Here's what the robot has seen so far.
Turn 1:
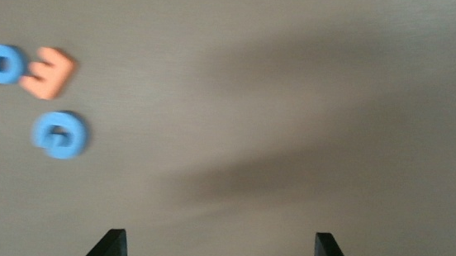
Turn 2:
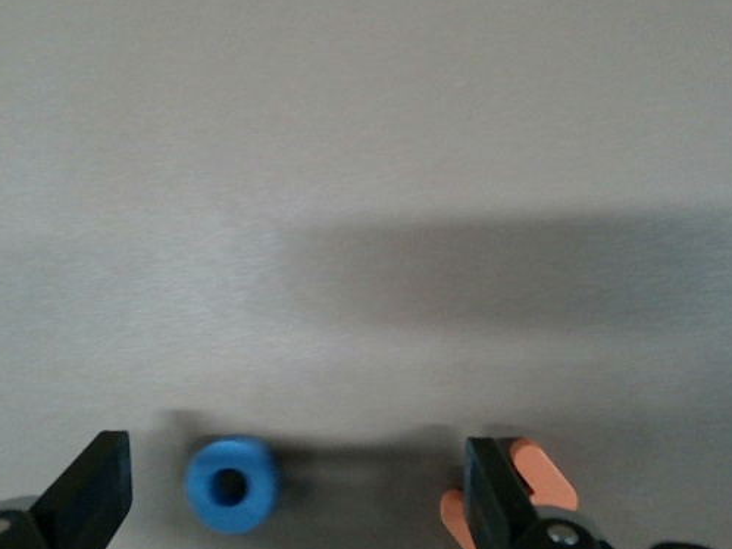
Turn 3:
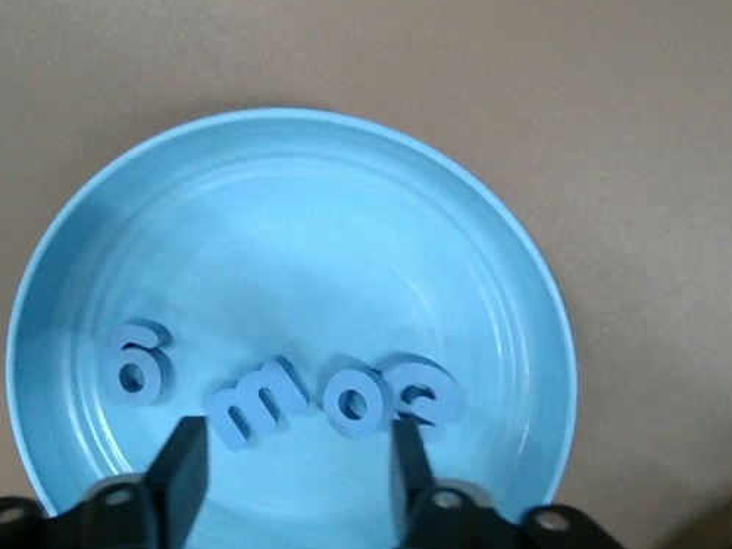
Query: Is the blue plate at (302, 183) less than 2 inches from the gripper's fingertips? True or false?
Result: False.
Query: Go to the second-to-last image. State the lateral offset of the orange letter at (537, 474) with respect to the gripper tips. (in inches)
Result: 2.4 right
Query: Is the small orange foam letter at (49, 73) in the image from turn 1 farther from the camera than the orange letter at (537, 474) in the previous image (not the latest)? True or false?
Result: True.
